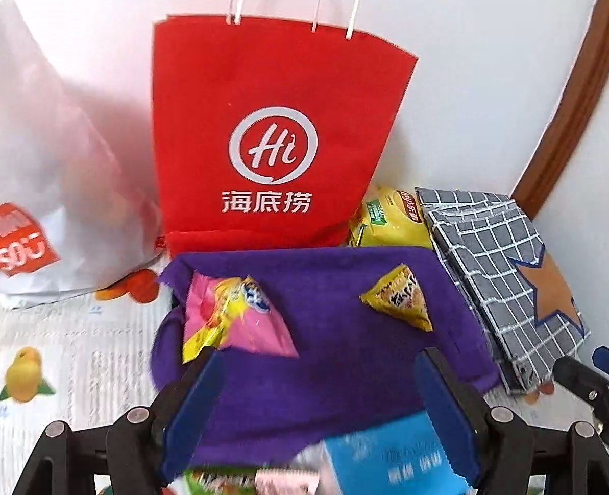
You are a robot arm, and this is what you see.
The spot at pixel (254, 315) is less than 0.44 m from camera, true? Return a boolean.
true
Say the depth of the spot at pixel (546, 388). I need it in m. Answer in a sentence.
The camera is separated from the spot at pixel (546, 388) by 0.311 m.
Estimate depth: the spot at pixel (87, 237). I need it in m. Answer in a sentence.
The spot at pixel (87, 237) is at a depth of 0.247 m.
